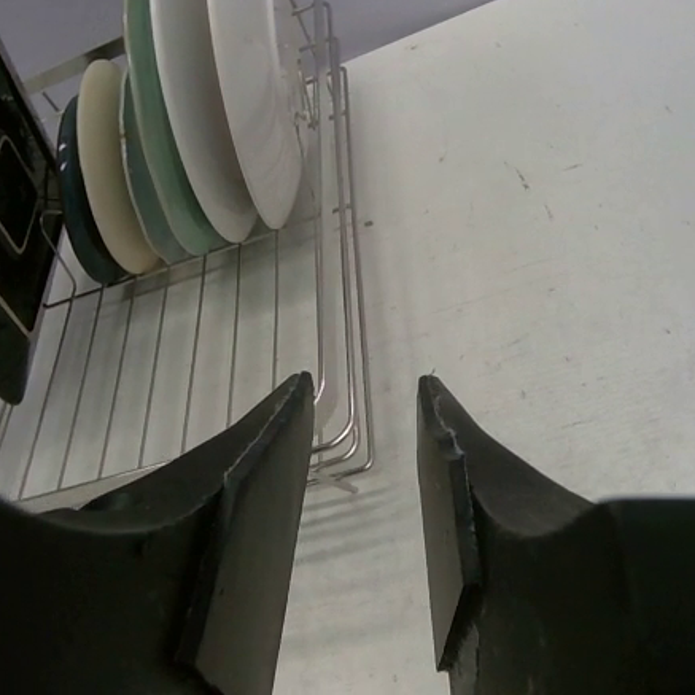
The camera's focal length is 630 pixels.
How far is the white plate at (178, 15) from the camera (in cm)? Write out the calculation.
True span ~ 2.9 cm
Edge pixels: (164, 93), (218, 82)
Span in pixels = sqrt((218 - 164)**2 + (93 - 82)**2) = 55 px
Depth = focal length * true span / span in pixels = 630 * 2.9 / 55 = 33.2 cm
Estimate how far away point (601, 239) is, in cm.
37.3
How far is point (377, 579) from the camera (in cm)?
30.9
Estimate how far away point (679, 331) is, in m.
0.324
